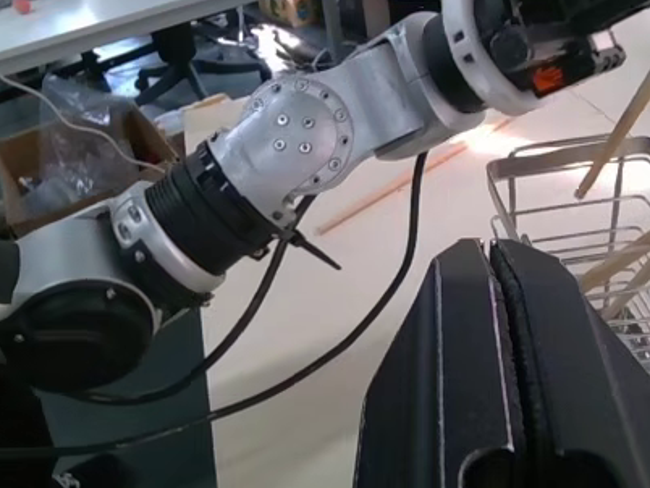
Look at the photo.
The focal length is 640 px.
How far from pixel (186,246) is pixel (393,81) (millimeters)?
121 mm
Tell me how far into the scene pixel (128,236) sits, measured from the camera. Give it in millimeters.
307 mm
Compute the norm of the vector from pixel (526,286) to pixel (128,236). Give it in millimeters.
258 mm
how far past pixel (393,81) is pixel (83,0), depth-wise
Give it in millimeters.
967 mm
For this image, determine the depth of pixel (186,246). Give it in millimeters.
304 mm
